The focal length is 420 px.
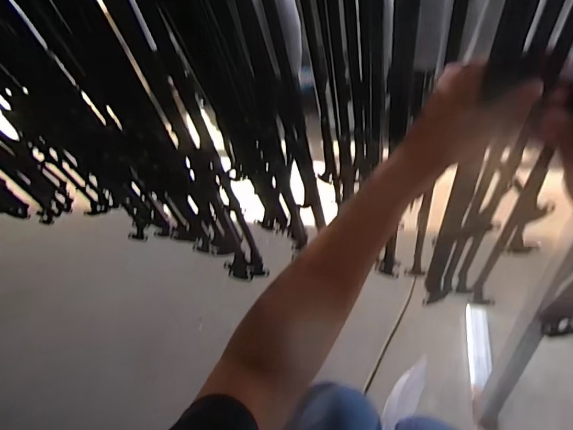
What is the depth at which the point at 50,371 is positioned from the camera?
4.066ft

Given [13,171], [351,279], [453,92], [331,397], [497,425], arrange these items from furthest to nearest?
[497,425]
[13,171]
[331,397]
[351,279]
[453,92]

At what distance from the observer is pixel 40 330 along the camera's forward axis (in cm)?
121.5

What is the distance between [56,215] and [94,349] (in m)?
0.77

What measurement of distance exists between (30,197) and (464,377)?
39.77 inches

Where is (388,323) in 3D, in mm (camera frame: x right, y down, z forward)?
(274, 285, 1112)

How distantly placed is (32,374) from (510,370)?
1.24 m

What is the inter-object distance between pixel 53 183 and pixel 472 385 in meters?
0.99

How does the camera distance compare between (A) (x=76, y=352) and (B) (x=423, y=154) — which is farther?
(A) (x=76, y=352)

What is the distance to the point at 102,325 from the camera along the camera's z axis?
4.410 ft

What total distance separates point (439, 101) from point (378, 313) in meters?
0.88

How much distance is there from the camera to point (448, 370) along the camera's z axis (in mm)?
1031

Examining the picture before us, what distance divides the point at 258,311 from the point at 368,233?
0.10 meters

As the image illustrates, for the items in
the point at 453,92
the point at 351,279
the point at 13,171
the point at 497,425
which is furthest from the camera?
the point at 497,425

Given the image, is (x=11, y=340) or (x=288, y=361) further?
(x=11, y=340)

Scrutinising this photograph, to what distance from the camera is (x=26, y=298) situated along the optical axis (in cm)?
118.8

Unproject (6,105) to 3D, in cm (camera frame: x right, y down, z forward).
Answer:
(-37.0, -14.7, 55.5)

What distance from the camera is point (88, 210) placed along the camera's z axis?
0.77 m

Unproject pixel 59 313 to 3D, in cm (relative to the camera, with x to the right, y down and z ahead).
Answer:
(-67.0, 28.8, 126.0)

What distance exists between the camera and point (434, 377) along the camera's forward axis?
102.7 cm

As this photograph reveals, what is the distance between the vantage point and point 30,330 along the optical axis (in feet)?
3.94

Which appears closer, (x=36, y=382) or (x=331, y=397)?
(x=331, y=397)

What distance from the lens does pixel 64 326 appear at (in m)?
1.26
